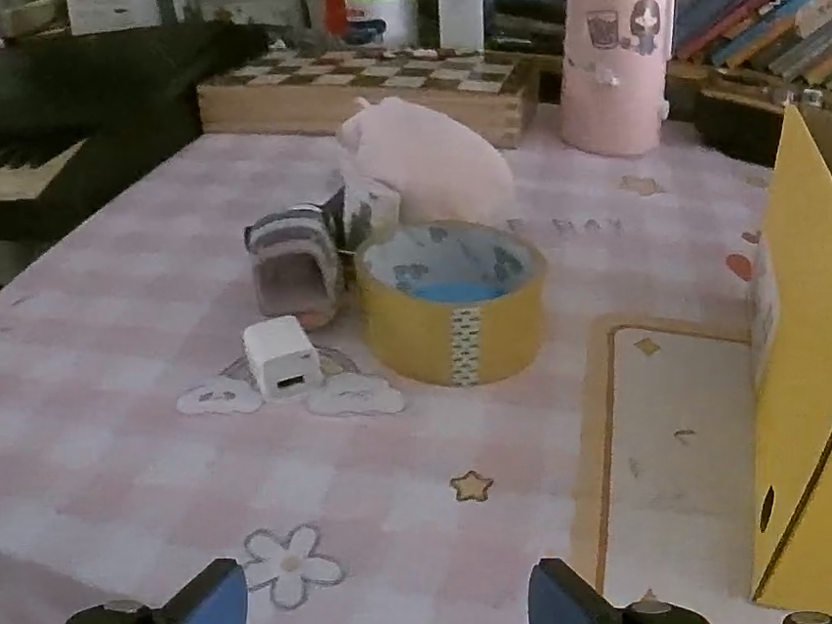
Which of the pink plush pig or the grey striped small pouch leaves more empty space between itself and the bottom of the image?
the pink plush pig
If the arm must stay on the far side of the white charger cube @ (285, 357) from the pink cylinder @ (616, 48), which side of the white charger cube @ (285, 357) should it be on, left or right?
left
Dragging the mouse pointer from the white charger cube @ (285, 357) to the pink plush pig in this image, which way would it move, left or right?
right
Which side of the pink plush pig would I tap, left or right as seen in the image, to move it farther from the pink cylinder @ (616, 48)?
right
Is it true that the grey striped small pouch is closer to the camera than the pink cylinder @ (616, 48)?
yes
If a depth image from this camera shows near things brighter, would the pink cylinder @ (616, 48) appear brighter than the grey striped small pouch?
no
